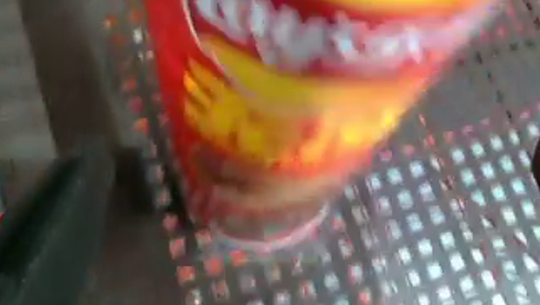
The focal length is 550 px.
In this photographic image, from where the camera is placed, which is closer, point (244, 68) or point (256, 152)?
point (244, 68)

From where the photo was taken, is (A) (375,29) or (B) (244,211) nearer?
(A) (375,29)

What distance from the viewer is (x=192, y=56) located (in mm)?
105

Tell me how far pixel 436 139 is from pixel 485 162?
27 millimetres

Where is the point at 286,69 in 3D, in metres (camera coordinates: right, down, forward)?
(0.003, -0.015, 0.099)

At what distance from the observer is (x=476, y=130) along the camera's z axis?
272mm

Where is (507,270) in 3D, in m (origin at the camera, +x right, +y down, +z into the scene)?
(0.110, 0.055, 0.252)

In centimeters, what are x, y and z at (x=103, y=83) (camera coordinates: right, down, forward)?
(-7.3, -3.0, 24.7)

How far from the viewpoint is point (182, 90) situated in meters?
0.12

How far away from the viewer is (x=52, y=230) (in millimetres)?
92

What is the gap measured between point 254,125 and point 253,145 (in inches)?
0.44

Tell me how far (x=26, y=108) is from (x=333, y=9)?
4.72 inches

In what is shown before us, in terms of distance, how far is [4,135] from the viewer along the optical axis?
0.545 feet

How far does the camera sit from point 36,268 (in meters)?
0.08

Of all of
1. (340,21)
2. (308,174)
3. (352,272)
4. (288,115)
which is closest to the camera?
(340,21)

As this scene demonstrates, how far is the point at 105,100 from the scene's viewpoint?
0.24 meters

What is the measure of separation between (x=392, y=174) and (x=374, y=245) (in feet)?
0.12

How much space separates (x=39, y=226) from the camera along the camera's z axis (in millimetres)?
92

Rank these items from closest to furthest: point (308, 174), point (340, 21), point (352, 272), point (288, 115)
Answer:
point (340, 21)
point (288, 115)
point (308, 174)
point (352, 272)

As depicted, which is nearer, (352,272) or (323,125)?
(323,125)

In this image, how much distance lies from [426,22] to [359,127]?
0.117 feet

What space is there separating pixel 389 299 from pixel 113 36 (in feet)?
0.56

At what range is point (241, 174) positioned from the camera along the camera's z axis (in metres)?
0.15
